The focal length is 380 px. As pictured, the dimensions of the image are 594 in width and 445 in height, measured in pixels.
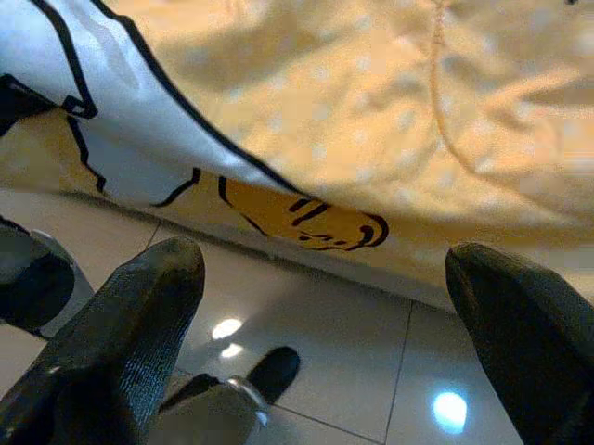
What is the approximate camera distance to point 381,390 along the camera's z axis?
2.123 feet

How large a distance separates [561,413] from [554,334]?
0.043 feet

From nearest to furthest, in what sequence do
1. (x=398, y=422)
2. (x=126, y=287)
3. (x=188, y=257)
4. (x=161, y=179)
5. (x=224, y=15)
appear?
(x=126, y=287) → (x=188, y=257) → (x=224, y=15) → (x=161, y=179) → (x=398, y=422)

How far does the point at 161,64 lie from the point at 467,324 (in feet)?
0.608

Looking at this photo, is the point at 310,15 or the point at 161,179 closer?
the point at 310,15

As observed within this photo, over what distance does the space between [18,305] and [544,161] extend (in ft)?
1.550

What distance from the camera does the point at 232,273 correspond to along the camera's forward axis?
2.410ft

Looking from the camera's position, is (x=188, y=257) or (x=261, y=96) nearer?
(x=188, y=257)

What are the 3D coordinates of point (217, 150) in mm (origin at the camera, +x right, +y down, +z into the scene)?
(-44, -40, 212)

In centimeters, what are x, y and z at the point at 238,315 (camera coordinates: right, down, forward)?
(-10.9, 17.9, 70.3)

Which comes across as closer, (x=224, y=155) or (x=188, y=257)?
(x=188, y=257)

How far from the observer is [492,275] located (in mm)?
81

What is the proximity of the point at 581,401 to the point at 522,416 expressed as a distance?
0.059 feet

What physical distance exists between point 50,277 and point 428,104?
41.9 cm

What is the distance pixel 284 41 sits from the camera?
0.197m

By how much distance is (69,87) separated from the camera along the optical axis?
19.9cm

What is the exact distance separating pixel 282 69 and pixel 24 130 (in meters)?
0.178

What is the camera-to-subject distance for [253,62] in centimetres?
20.0

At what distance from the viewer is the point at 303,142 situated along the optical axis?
0.690 ft

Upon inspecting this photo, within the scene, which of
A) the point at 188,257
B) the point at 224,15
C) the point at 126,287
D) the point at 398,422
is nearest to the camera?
the point at 126,287

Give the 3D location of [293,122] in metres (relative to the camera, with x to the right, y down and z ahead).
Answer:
(-0.001, -0.055, 0.210)

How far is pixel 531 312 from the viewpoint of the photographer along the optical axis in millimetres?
69

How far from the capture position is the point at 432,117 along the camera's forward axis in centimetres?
20.4
